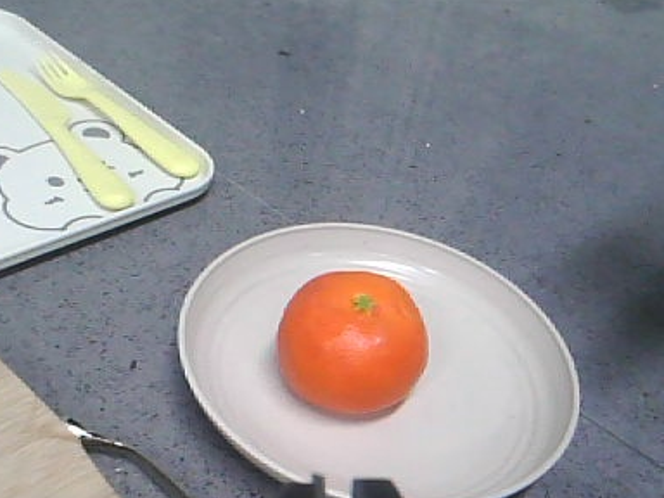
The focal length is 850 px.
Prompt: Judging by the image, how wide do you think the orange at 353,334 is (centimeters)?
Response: Approximately 7.1 cm

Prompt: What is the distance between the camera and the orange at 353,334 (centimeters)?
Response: Approximately 38.2 cm

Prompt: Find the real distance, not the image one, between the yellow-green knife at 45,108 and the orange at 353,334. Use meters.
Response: Approximately 0.303 m

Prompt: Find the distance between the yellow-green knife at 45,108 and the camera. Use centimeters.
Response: Approximately 55.6 cm

